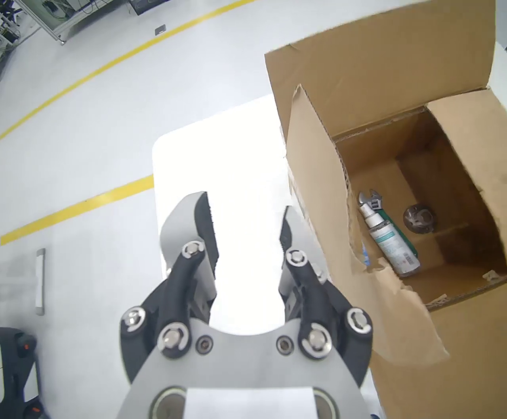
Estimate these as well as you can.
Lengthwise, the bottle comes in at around 0.14 meters.
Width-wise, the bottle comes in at 0.04 meters.
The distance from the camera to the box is 0.23 meters.
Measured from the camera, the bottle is 0.31 meters away.
